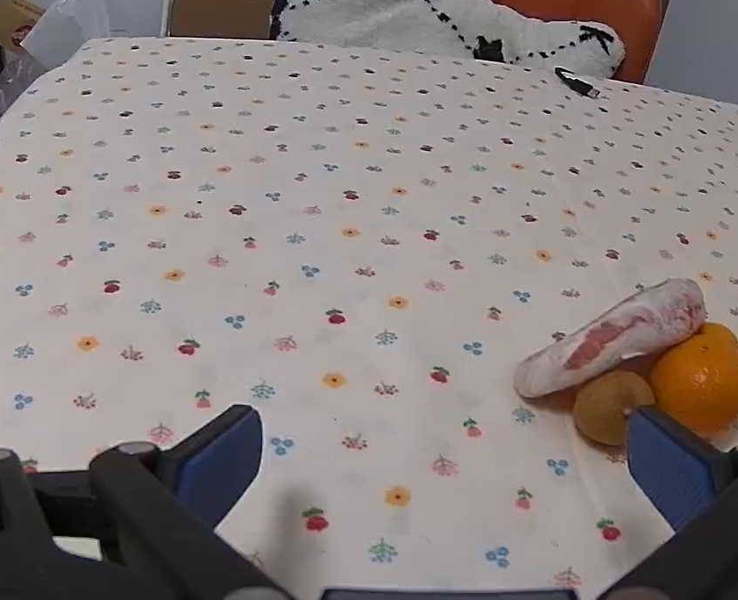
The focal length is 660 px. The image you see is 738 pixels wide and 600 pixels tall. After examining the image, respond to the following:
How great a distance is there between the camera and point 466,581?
0.169 metres

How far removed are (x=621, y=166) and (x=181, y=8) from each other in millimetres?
1405

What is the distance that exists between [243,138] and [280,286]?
12.7 cm

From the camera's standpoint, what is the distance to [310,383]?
0.726 ft

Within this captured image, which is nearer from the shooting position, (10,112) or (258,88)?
(10,112)

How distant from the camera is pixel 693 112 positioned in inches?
19.39

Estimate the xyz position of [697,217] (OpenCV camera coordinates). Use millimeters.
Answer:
(189, -46, 341)

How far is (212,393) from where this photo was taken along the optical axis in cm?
21.2

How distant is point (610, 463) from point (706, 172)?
0.285m

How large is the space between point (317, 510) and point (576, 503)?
3.16 inches

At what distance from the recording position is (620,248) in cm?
30.8

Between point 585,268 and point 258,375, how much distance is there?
160 mm

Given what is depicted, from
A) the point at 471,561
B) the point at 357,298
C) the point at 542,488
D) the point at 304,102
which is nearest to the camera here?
the point at 471,561

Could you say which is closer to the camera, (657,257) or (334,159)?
(657,257)

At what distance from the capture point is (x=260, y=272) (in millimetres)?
263

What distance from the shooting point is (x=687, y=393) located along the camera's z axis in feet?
0.654

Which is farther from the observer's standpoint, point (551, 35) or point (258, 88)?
point (551, 35)

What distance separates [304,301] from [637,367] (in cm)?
12.6

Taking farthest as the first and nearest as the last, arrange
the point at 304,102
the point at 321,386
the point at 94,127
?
the point at 304,102 > the point at 94,127 > the point at 321,386

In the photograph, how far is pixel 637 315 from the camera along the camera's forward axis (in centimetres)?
20.6

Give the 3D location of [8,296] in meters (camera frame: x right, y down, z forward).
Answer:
(-0.143, 0.001, 0.230)

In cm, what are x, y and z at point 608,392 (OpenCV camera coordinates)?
(7.7, 3.1, 20.0)

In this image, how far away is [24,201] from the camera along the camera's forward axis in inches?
10.97
